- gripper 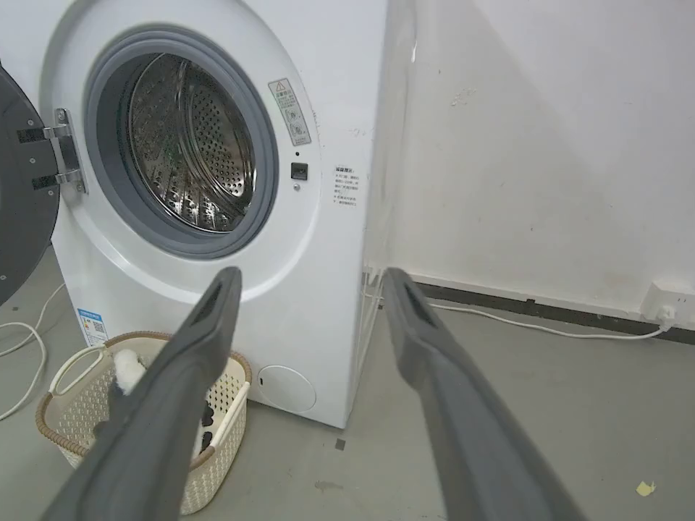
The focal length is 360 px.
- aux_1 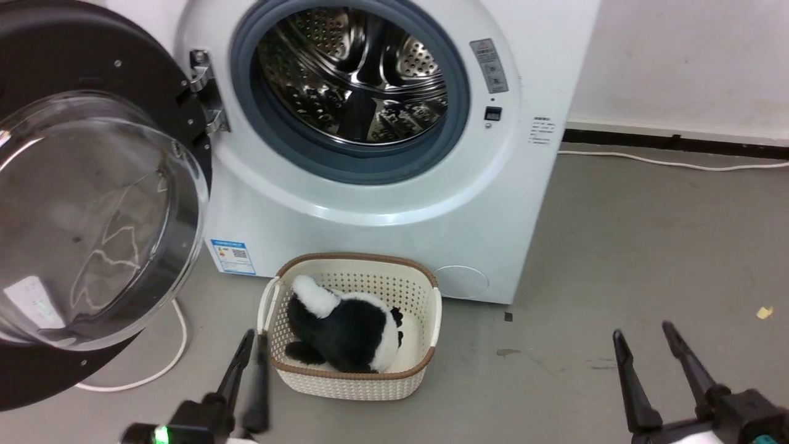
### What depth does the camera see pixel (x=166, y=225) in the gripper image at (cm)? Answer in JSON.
{"answer_cm": 60.5}

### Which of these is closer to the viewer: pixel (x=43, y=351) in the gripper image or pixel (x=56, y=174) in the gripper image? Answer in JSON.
{"answer": "pixel (x=56, y=174) in the gripper image"}

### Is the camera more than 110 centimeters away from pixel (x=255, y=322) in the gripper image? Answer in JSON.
{"answer": false}

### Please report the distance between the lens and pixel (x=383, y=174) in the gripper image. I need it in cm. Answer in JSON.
{"answer_cm": 52.7}

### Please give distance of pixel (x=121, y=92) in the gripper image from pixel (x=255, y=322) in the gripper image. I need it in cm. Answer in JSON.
{"answer_cm": 42.8}

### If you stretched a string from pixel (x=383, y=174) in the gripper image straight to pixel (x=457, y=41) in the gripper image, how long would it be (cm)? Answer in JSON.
{"answer_cm": 48.3}

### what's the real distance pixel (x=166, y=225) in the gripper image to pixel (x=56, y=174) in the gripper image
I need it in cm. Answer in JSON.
{"answer_cm": 18.8}

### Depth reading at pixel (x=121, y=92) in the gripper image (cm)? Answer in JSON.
{"answer_cm": 52.2}

